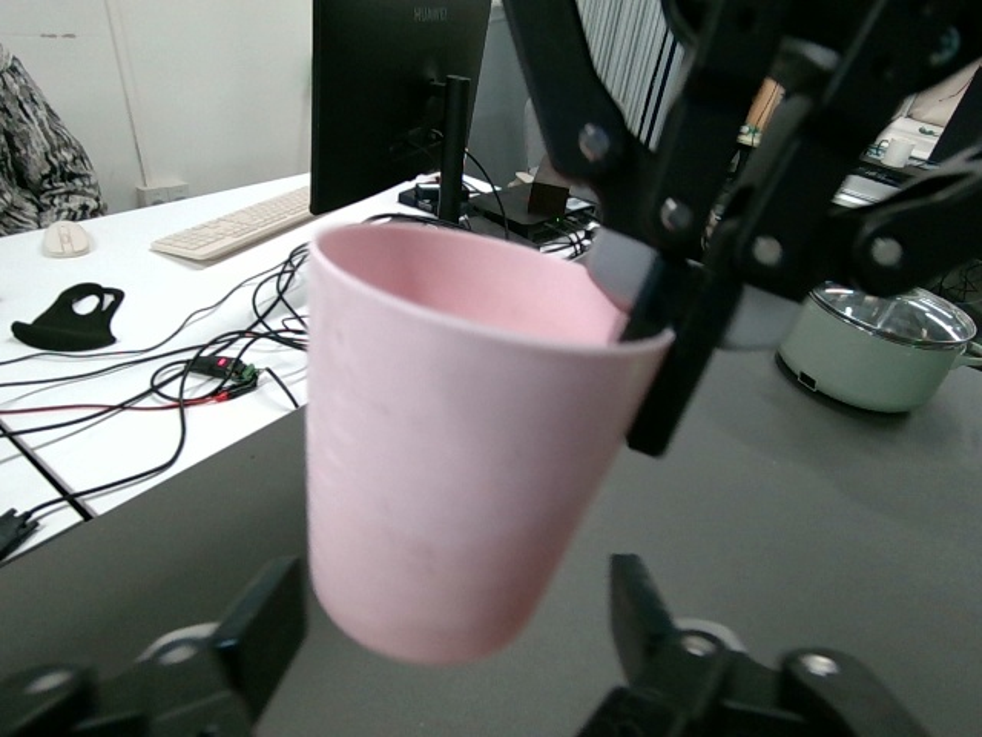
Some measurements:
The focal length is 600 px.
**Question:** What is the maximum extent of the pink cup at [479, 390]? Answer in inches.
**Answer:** 4.2 inches

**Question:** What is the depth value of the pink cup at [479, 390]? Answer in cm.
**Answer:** 10.3 centimeters

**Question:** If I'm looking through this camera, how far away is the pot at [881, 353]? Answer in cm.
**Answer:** 84.3 centimeters

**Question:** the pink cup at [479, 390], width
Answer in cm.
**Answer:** 6.5 centimeters

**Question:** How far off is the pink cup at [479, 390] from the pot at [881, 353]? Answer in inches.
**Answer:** 36.4 inches

